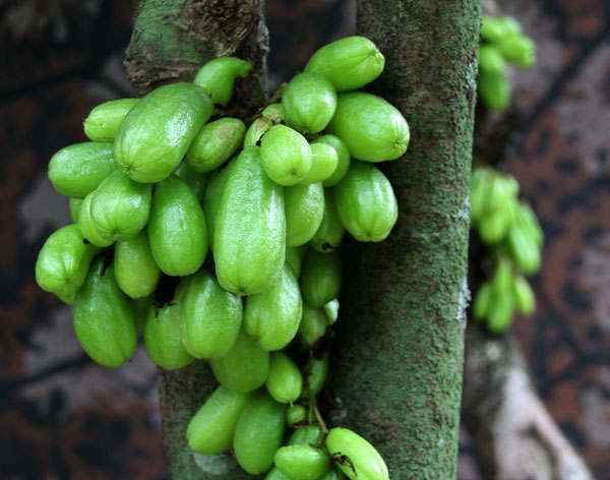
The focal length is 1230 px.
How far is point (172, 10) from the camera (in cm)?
60.3
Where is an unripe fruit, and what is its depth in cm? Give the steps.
Position in the image: (161, 131)
Edge pixels: (125, 173), (197, 86)
Apparent size = sqrt((197 - 125)**2 + (173 - 86)**2) = 113 px
True size ~ 5.1 cm
Depth = focal length * true size / apparent size = 1230 * 5.1 / 113 = 55.5 cm
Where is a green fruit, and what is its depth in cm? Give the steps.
Position in the image: (249, 228)
Edge pixels: (247, 294), (251, 146)
Apparent size = sqrt((251 - 247)**2 + (294 - 146)**2) = 148 px
True size ~ 6.4 cm
Depth = focal length * true size / apparent size = 1230 * 6.4 / 148 = 53.2 cm
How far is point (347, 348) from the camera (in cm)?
62.4
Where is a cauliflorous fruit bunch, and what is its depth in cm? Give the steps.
Position in the image: (503, 248)
Edge pixels: (497, 171), (509, 323)
Apparent size = sqrt((509 - 497)**2 + (323 - 171)**2) = 152 px
True size ~ 13.9 cm
Depth = focal length * true size / apparent size = 1230 * 13.9 / 152 = 112.5 cm
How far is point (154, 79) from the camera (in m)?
0.614
